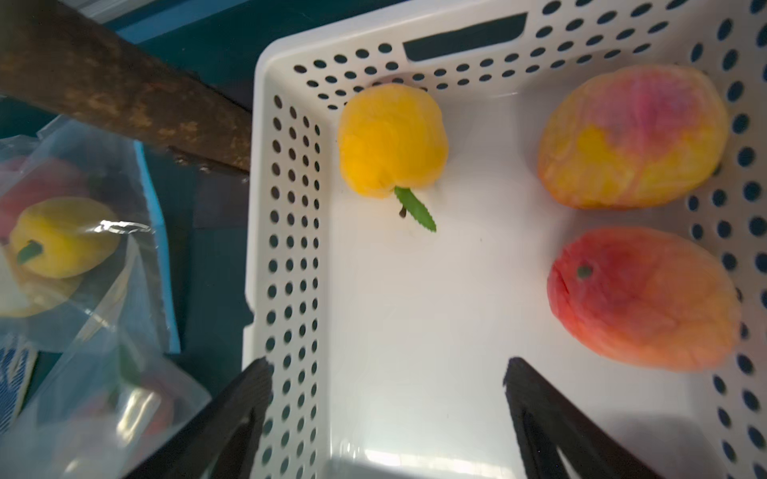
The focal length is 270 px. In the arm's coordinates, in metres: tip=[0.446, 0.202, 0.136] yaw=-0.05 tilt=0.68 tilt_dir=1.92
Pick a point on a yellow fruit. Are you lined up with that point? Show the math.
Yellow fruit: at (392, 139)
Where the gripper would land if lowered straight down: (429, 323)
Offset right in the picture ≈ -0.013 m
Offset up in the picture ≈ 0.112 m
Picture right, in the arm's axes = (cos(yaw), sin(yaw)) = (cos(-0.05), sin(-0.05)) = (0.999, -0.050)
Picture up, in the arm's axes = (-sin(yaw), cos(yaw)) = (0.050, 0.999)
Move = offset right × picture right + offset up × picture up = -0.013 × (0.999, -0.050) + 0.112 × (0.050, 0.999) = (-0.007, 0.113) m
New position = tip + move = (0.446, 0.202) + (-0.007, 0.113) = (0.439, 0.315) m
Distance to move = √((-0.007)² + 0.113²) = 0.113 m
Lined up (within 0.02 m)? 0.113 ≥ 0.02, so no
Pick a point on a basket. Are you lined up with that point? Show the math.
Basket: at (291, 249)
Where the gripper would land if lowered straight down: (429, 323)
Offset right in the picture ≈ -0.092 m
Offset up in the picture ≈ 0.050 m
Picture right, in the arm's axes = (cos(yaw), sin(yaw)) = (cos(-0.05), sin(-0.05)) = (0.999, -0.050)
Picture up, in the arm's axes = (-sin(yaw), cos(yaw)) = (0.050, 0.999)
Move = offset right × picture right + offset up × picture up = -0.092 × (0.999, -0.050) + 0.050 × (0.050, 0.999) = (-0.089, 0.055) m
New position = tip + move = (0.446, 0.202) + (-0.089, 0.055) = (0.357, 0.257) m
Distance to move = √((-0.089)² + 0.055²) = 0.105 m
Lined up (within 0.02 m)? 0.105 ≥ 0.02, so no
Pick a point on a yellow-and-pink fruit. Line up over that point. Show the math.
Yellow-and-pink fruit: at (633, 137)
Where the gripper would land if lowered straight down: (429, 323)
Offset right in the picture ≈ 0.106 m
Offset up in the picture ≈ 0.094 m
Picture right, in the arm's axes = (cos(yaw), sin(yaw)) = (cos(-0.05), sin(-0.05)) = (0.999, -0.050)
Picture up, in the arm's axes = (-sin(yaw), cos(yaw)) = (0.050, 0.999)
Move = offset right × picture right + offset up × picture up = 0.106 × (0.999, -0.050) + 0.094 × (0.050, 0.999) = (0.111, 0.089) m
New position = tip + move = (0.446, 0.202) + (0.111, 0.089) = (0.557, 0.291) m
Distance to move = √(0.111² + 0.089²) = 0.142 m
Lined up before the move (within 0.02 m)? 0.142 ≥ 0.02, so no
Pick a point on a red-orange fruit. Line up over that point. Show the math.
Red-orange fruit: at (644, 299)
Where the gripper would land if lowered straight down: (429, 323)
Offset right in the picture ≈ 0.103 m
Offset up in the picture ≈ 0.025 m
Picture right, in the arm's axes = (cos(yaw), sin(yaw)) = (cos(-0.05), sin(-0.05)) = (0.999, -0.050)
Picture up, in the arm's axes = (-sin(yaw), cos(yaw)) = (0.050, 0.999)
Move = offset right × picture right + offset up × picture up = 0.103 × (0.999, -0.050) + 0.025 × (0.050, 0.999) = (0.104, 0.020) m
New position = tip + move = (0.446, 0.202) + (0.104, 0.020) = (0.550, 0.222) m
Distance to move = √(0.104² + 0.020²) = 0.106 m
Lined up before the move (within 0.02 m)? 0.106 ≥ 0.02, so no
